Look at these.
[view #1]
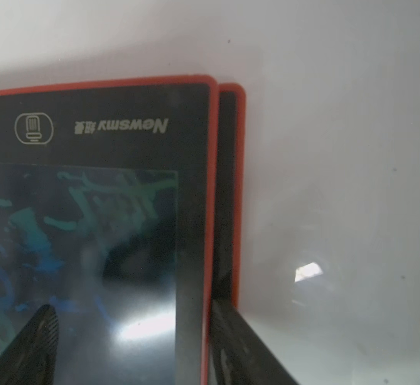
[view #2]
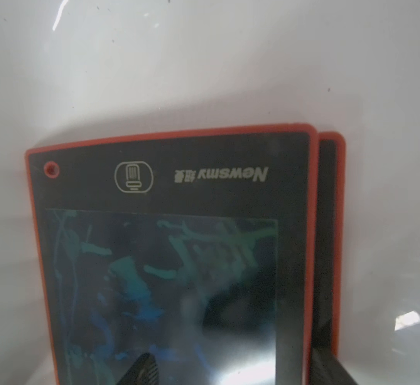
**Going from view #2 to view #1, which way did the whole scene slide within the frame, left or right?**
Left.

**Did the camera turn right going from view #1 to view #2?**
No.

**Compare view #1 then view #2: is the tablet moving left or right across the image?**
Right.

